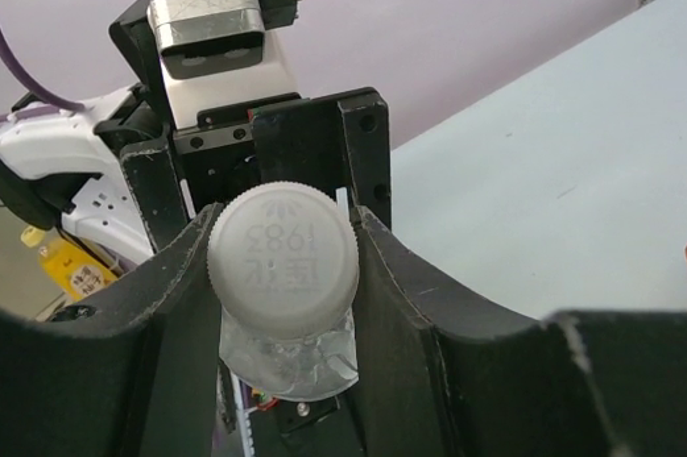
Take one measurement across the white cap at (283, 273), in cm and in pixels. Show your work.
Actual span ≈ 3.4 cm
Edge pixels: (283, 182), (283, 339)
Span in the image = 339 − 182 = 157 px
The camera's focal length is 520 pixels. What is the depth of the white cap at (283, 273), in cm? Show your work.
Distance = focal length × actual span ÷ span in the image = 520 × 3.4 ÷ 157 = 11.3 cm
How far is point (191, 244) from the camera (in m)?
0.110
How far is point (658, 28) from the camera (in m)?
0.758
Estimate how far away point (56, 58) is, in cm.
69.3
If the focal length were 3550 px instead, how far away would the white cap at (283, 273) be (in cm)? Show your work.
Distance = focal length × actual span ÷ span in the image = 3550 × 3.4 ÷ 157 = 76.9 cm
